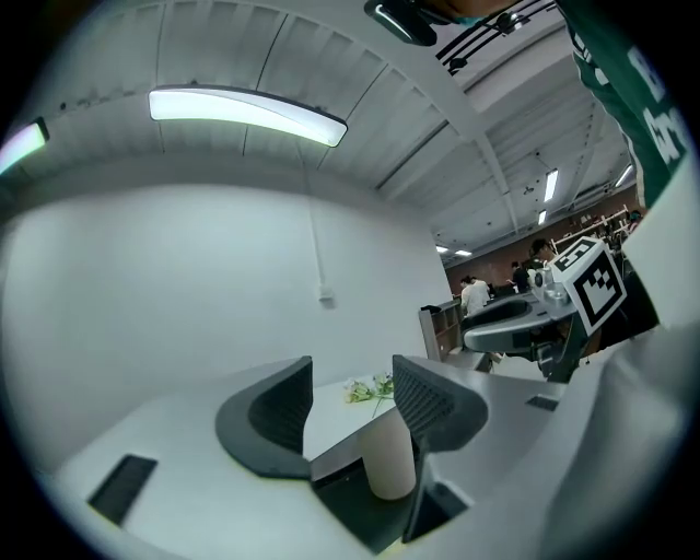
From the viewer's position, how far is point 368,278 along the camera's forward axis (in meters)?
1.38

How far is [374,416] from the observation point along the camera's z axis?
51.2 cm

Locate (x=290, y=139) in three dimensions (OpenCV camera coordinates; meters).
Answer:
(-0.515, -1.161, 1.093)

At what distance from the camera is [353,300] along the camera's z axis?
1.23 m

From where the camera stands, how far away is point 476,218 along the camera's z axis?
10.319ft

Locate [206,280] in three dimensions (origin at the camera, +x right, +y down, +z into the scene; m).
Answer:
(-0.804, 0.016, 0.735)

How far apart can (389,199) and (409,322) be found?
1428 mm

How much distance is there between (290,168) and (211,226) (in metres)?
0.89

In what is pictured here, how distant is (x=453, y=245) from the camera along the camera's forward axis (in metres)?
4.64

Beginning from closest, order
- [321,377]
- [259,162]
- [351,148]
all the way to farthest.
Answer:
1. [321,377]
2. [259,162]
3. [351,148]

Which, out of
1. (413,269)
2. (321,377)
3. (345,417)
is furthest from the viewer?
(413,269)

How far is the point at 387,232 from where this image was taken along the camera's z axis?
1744mm

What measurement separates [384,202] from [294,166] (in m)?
1.12

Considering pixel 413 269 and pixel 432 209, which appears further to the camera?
pixel 432 209

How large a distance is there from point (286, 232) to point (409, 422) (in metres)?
1.21

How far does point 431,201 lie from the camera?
7.868 ft

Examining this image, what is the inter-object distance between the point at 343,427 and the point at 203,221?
1.30 meters

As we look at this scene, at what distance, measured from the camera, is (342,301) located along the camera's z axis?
1177 millimetres

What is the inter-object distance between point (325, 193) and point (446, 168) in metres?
1.61

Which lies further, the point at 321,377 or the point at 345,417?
the point at 321,377

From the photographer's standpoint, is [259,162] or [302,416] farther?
[259,162]

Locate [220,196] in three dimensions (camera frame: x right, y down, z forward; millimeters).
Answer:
(-906, -562, 890)

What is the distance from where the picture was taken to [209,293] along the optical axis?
2.392 ft
